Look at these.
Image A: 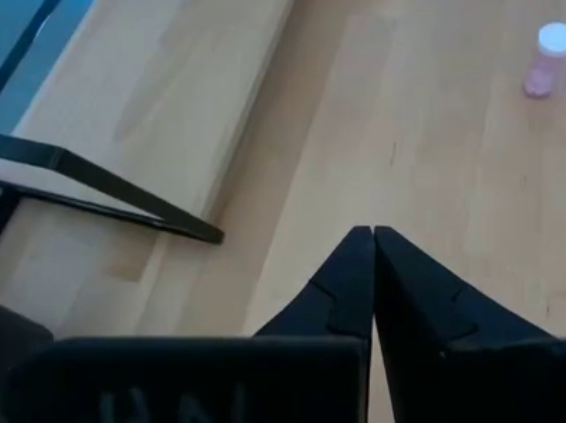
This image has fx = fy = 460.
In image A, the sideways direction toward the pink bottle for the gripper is right.
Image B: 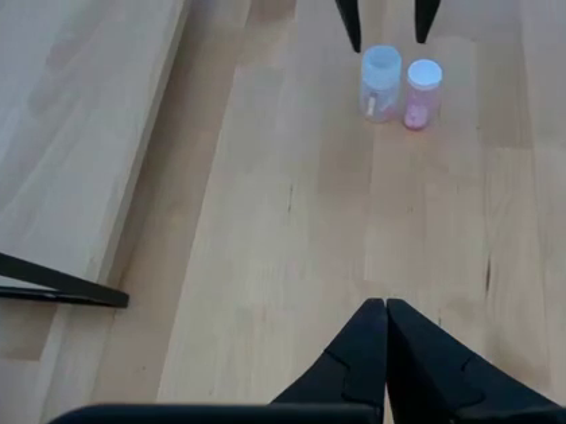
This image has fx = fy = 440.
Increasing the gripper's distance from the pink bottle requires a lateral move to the left.
